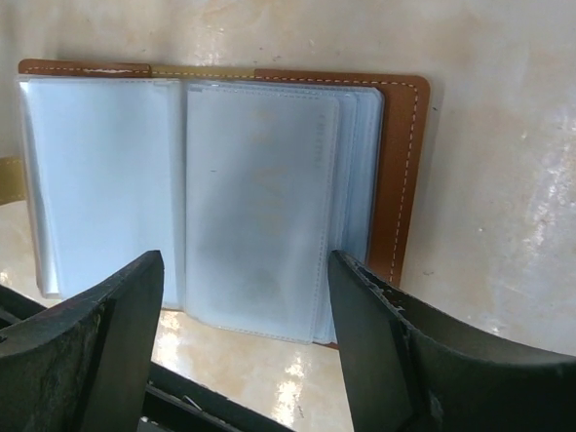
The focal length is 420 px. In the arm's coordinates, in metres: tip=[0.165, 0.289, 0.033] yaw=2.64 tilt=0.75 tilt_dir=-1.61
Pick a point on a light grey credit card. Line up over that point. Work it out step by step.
Light grey credit card: at (262, 188)
Where the gripper would land: (255, 251)
Gap right in the image ~ 0.004 m
Gap up in the image ~ 0.025 m
Image right, in the arm's axes = (cos(yaw), sin(yaw)) = (cos(2.64), sin(2.64)) = (-0.877, 0.481)
Image up, in the arm's axes = (-sin(yaw), cos(yaw)) = (-0.481, -0.877)
Move = gap right * image right + gap up * image up = 0.004 * (-0.877, 0.481) + 0.025 * (-0.481, -0.877) = (-0.016, -0.020) m
Goal = tip + move = (0.165, 0.289) + (-0.016, -0.020) = (0.149, 0.269) m
Length of the move = sqrt((-0.016)**2 + (-0.020)**2) = 0.026 m
Lined up before the move (within 0.02 m)? 0.026 >= 0.02, so no
